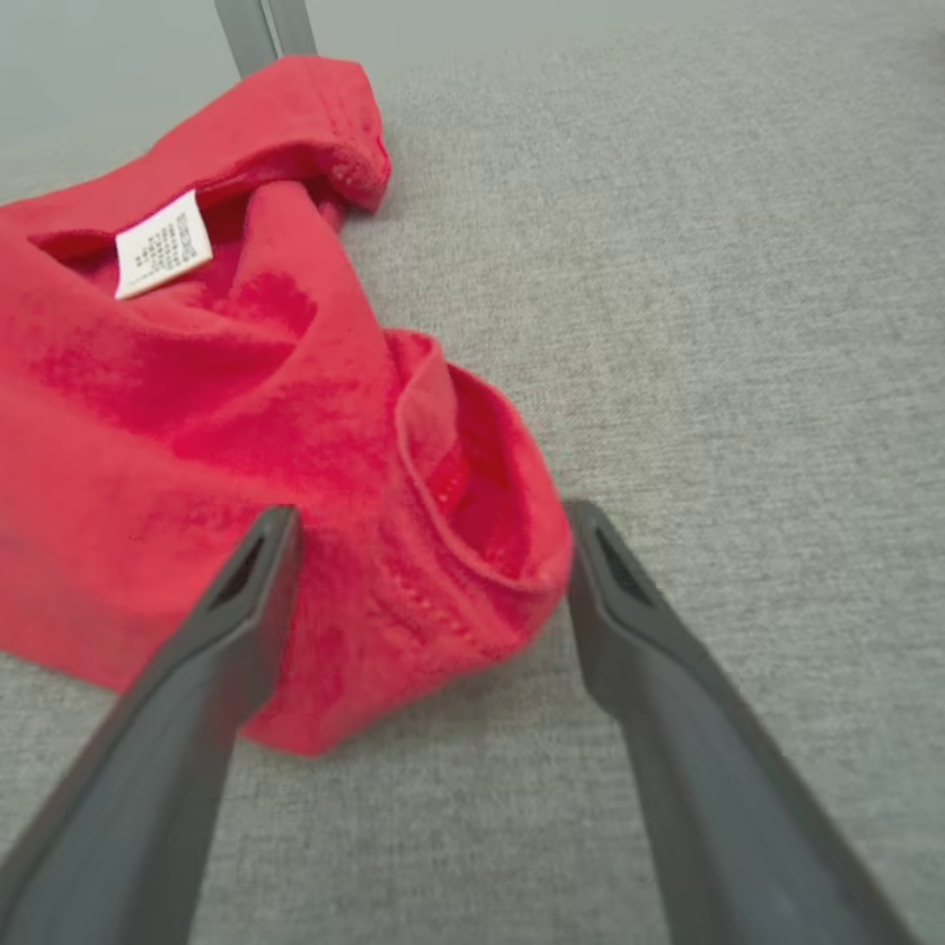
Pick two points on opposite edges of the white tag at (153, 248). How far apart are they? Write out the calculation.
True span: about 2.5 cm
Edges: (119, 266), (202, 224)
Span in the image = sqrt((202 - 119)^2 + (266 - 224)^2) = 93 px
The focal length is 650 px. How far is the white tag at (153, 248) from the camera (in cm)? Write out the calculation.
Depth = focal length * true span / span in the image = 650 * 2.5 / 93 = 17.5 cm
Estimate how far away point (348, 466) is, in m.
0.120
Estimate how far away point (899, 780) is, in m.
0.088
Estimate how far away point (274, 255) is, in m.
0.152
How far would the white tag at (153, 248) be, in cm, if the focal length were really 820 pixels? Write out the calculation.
Depth = focal length * true span / span in the image = 820 * 2.5 / 93 = 22.0 cm
